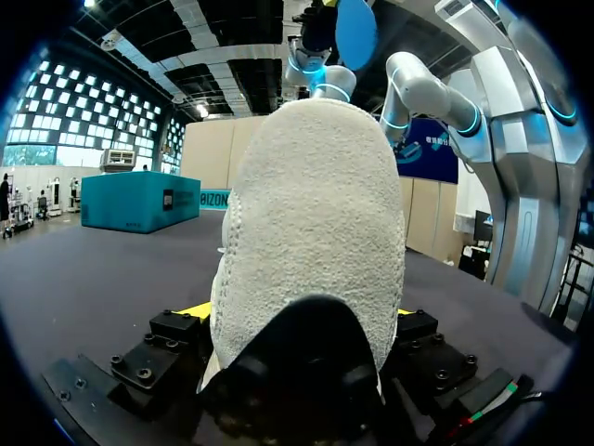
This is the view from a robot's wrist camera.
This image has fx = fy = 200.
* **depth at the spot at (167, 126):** 5.9 m.
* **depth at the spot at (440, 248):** 2.3 m.
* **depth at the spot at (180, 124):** 6.3 m.
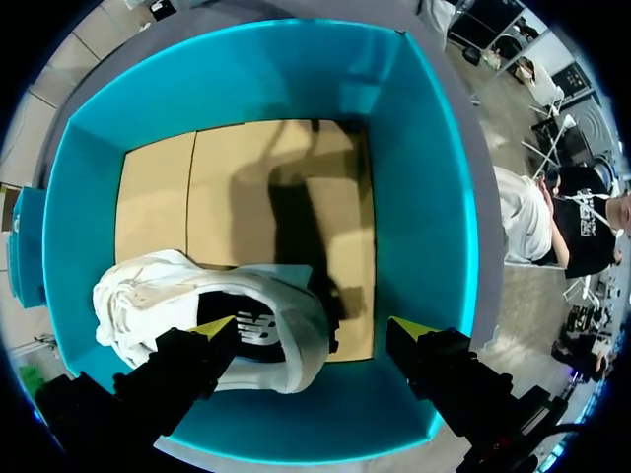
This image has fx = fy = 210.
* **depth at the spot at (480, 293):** 0.2 m.
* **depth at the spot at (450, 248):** 0.1 m.
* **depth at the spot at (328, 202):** 0.2 m.
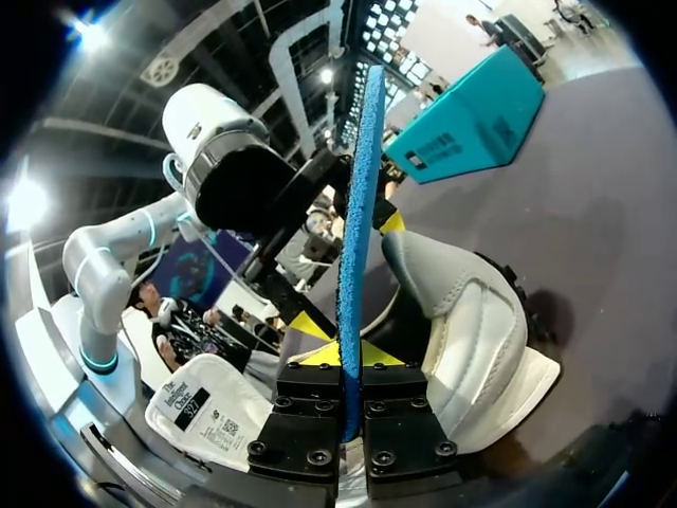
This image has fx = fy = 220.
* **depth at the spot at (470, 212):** 0.3 m.
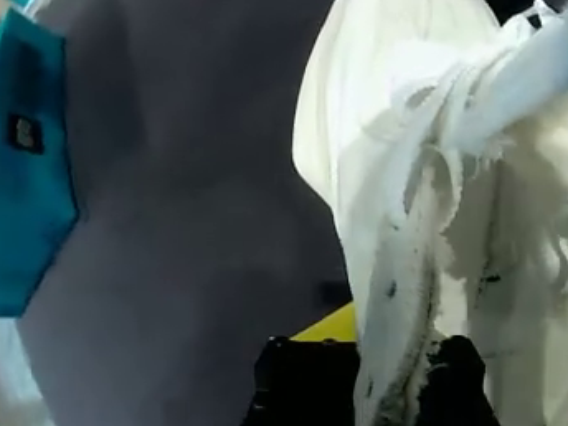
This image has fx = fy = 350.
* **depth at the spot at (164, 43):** 0.3 m.
